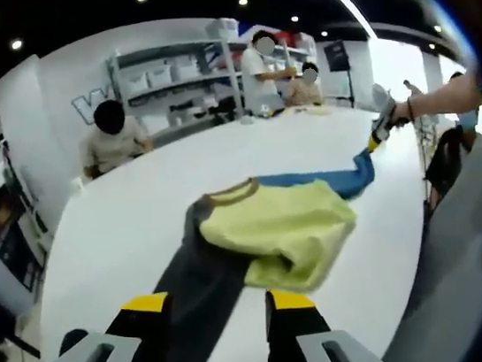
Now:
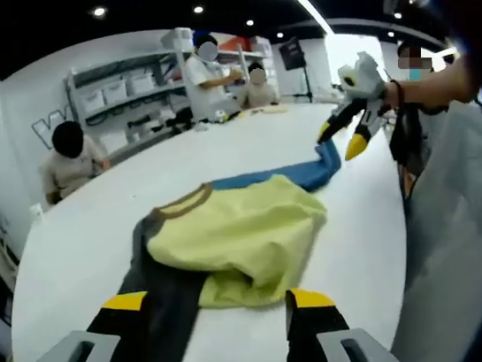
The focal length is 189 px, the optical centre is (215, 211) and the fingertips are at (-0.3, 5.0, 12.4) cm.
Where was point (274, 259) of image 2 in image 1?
[311, 252]
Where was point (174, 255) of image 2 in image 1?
[225, 238]
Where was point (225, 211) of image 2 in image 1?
[272, 206]
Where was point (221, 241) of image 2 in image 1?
[269, 231]
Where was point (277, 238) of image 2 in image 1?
[316, 234]
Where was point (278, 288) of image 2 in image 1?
[310, 276]
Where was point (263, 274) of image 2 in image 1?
[300, 263]
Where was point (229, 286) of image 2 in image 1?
[271, 270]
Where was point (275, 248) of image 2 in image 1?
[314, 242]
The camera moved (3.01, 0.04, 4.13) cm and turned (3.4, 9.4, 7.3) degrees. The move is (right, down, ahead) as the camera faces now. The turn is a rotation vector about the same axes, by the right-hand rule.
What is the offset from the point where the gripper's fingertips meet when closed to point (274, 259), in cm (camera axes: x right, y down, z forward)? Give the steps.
Same point in image 1: (311, 252)
Lens distortion: too large to triangulate
Estimated depth: about 17.5 cm
Right of the camera: about 5.9 cm
Down from the camera: about 4.8 cm
Offset = (right, down, depth) - fingertips = (5.9, 4.8, 17.5) - (-0.3, 5.0, 12.4) = (6.2, -0.2, 5.1) cm
If I closed now, would that point be between the fingertips? no
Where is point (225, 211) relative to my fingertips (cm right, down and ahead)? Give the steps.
Same point in image 1: (272, 206)
Lens distortion: too large to triangulate
Estimated depth: about 32.2 cm
Right of the camera: about 1.9 cm
Down from the camera: about 0.1 cm
Offset = (right, down, depth) - fingertips = (1.9, 0.1, 32.2) - (-0.3, 5.0, 12.4) = (2.2, -4.9, 19.8) cm
If I closed now, would that point be between the fingertips? no
